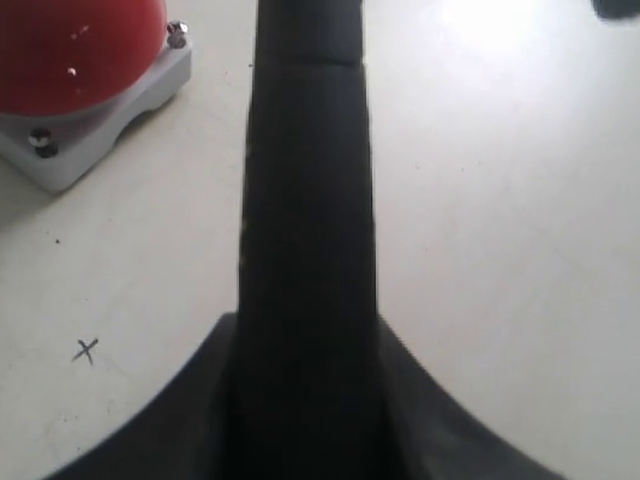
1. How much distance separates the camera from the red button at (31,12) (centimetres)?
approximately 18.5 cm
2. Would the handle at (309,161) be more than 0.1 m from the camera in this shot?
no
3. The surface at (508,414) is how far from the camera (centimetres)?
approximately 24.2 cm
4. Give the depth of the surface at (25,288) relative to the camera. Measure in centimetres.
approximately 21.3 cm
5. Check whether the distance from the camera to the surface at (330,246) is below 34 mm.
no
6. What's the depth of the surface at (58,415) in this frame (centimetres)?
approximately 20.0 cm
